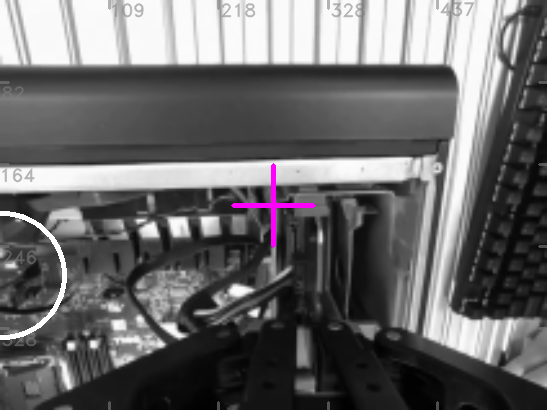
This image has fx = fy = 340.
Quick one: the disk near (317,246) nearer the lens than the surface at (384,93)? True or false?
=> false
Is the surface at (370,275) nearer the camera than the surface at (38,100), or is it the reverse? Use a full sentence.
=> Of the surface at (370,275) and the surface at (38,100), the shallower in depth is the surface at (38,100).
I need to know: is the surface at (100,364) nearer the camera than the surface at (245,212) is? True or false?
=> false
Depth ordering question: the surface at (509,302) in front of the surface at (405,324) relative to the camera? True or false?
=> false
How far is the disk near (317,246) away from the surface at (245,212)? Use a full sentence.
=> The 3D distance between the disk near (317,246) and the surface at (245,212) comes to 64 millimetres.
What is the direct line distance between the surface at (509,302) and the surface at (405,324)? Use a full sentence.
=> The surface at (405,324) lies at a distance from the surface at (509,302) of about 241 millimetres.
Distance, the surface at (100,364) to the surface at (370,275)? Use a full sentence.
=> Between the surface at (100,364) and the surface at (370,275), the distance is 287 millimetres.
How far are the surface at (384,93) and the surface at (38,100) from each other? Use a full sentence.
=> As the crow flies, the surface at (384,93) to the surface at (38,100) is 136 millimetres.
